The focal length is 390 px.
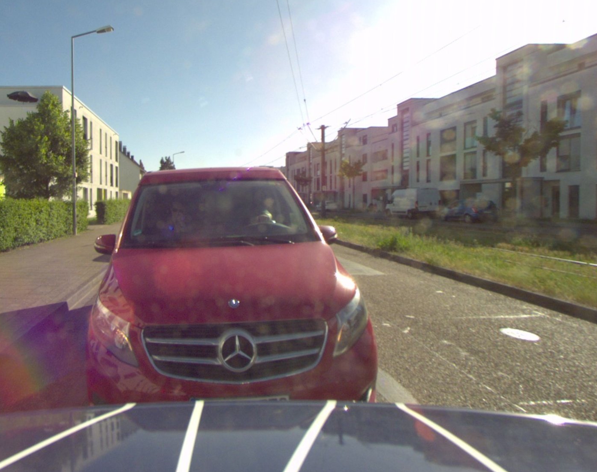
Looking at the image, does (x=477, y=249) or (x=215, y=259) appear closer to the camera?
(x=215, y=259)

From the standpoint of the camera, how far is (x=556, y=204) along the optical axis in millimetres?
34565

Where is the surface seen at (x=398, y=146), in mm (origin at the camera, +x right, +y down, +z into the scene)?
(11256, -11131, 52147)

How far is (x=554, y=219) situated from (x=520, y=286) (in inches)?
1025

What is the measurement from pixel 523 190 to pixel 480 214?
16.1ft

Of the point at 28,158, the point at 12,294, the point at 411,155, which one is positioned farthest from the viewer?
the point at 411,155

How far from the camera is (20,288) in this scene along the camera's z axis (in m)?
6.13

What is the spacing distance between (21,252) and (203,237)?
809 centimetres

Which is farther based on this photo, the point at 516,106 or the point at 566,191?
the point at 516,106

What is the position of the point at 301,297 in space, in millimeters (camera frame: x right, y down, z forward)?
(-24, 383, 2595)

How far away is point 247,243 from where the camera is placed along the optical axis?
3420mm

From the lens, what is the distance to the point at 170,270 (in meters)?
2.71

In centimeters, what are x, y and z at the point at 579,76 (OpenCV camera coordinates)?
(1759, -1070, 3058)

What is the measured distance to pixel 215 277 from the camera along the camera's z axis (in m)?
2.57

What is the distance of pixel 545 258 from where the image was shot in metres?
12.4

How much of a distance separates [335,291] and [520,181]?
31945 mm

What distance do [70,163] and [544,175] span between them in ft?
107

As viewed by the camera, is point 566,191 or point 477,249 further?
point 566,191

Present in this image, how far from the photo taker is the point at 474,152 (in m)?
40.1

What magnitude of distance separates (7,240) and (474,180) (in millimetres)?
38999

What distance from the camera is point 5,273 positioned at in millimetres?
7193

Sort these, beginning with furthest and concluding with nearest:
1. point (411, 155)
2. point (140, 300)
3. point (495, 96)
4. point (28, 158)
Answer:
point (411, 155), point (495, 96), point (28, 158), point (140, 300)

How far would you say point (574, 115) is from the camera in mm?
31439
